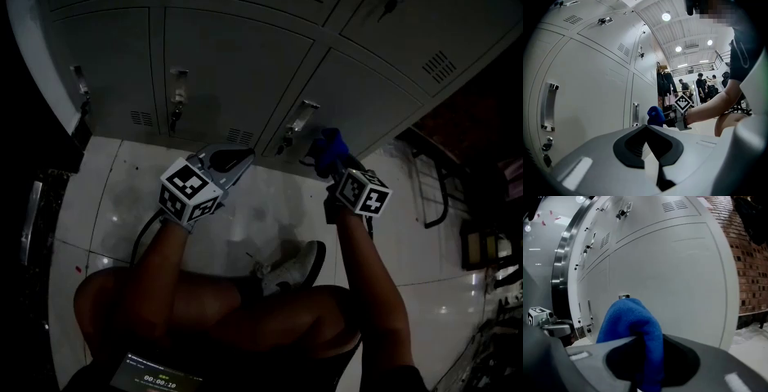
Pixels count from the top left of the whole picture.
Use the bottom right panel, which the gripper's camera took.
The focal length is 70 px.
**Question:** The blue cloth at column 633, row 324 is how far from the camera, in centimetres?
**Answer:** ~7.7 cm.

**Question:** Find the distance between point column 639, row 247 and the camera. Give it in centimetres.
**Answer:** ~16.0 cm.

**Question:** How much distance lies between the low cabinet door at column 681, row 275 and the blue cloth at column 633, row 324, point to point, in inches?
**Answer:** ~4.5 in.

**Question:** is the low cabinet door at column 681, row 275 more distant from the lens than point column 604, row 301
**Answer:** No.

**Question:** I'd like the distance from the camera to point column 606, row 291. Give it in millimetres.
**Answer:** ~229 mm.

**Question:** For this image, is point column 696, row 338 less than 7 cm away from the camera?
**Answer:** No.

